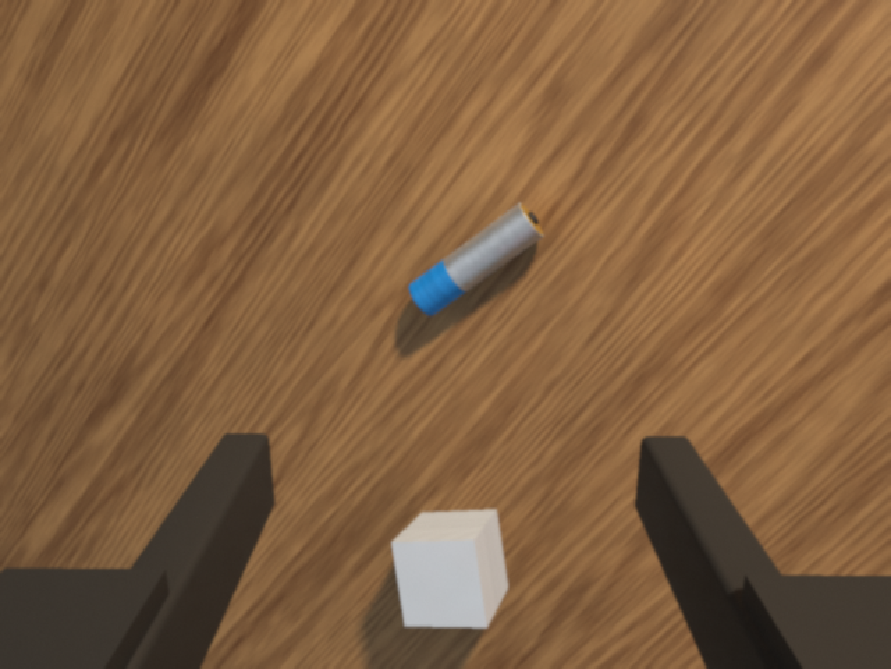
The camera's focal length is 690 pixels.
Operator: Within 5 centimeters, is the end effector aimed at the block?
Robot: No.
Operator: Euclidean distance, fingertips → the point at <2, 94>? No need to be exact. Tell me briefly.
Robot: roughly 31 centimeters
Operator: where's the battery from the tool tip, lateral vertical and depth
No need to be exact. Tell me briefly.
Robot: 1 centimeter right, 1 centimeter up and 13 centimeters forward.
